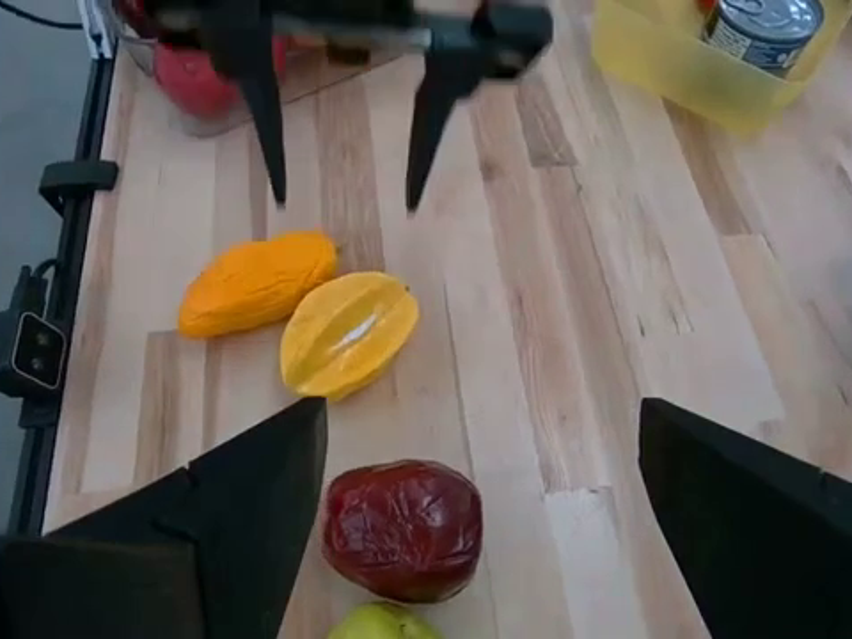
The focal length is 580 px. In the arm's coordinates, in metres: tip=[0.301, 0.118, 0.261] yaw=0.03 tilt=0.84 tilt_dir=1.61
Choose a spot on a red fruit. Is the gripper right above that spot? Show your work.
Red fruit: pixel (402, 535)
Where the gripper would land: (454, 546)
Offset right in the image ≈ -0.026 m
Offset up in the image ≈ 0.006 m
Image right, in the arm's axes = (cos(yaw), sin(yaw)) = (cos(0.03), sin(0.03)) = (1.000, 0.030)
Image up, in the arm's axes = (-sin(yaw), cos(yaw)) = (-0.030, 1.000)
Move = offset right × image right + offset up × image up = -0.026 × (1.000, 0.030) + 0.006 × (-0.030, 1.000) = (-0.026, 0.005) m
Goal = tip + move = (0.301, 0.118) + (-0.026, 0.005) = (0.275, 0.123) m
Length of the move = √((-0.026)² + 0.005²) = 0.026 m
Lined up (within 0.02 m)? 0.026 ≥ 0.02, so no
